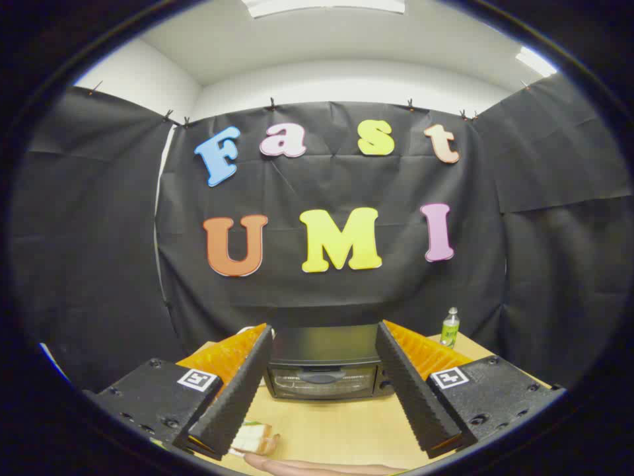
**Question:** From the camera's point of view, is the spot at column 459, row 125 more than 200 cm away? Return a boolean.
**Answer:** False

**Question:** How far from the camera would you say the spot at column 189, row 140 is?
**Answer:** 94.1 cm

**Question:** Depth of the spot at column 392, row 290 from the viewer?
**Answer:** 83.4 cm

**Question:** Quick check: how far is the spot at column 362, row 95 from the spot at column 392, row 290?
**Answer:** 119.1 cm

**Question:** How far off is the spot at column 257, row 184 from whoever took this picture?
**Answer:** 90.3 cm

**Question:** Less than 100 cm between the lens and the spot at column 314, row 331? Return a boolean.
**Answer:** True

